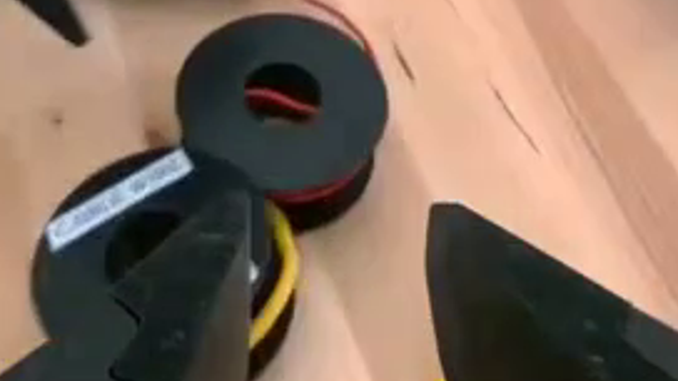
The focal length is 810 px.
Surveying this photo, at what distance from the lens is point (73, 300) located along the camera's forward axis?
0.704 ft

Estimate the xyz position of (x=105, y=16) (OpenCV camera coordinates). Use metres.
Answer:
(-0.091, -0.068, 0.303)

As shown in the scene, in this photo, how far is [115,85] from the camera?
0.948ft

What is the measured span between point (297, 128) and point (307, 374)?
0.243 feet

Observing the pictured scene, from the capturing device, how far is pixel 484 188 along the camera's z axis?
0.938ft

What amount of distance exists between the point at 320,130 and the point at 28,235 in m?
0.101

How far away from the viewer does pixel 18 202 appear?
264 millimetres

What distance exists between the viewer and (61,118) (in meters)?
0.280

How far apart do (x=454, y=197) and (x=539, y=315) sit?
0.681 feet

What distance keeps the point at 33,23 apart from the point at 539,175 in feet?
0.642

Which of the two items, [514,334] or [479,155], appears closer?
[514,334]

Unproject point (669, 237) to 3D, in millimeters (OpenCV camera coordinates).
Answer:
(110, 15, 285)

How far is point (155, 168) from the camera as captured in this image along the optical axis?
0.232 metres

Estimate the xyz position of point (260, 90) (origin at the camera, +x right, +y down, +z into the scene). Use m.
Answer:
(-0.026, -0.032, 0.259)

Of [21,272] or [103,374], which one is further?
[21,272]

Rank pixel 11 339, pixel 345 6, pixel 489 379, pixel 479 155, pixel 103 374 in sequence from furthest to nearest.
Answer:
pixel 345 6, pixel 479 155, pixel 11 339, pixel 489 379, pixel 103 374

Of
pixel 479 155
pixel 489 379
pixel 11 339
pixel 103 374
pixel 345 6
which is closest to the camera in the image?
pixel 103 374

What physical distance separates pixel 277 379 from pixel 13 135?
0.407ft

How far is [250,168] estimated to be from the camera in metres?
0.240

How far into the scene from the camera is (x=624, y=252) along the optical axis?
280mm

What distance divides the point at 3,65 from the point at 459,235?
9.51 inches

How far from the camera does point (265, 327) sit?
0.732 ft
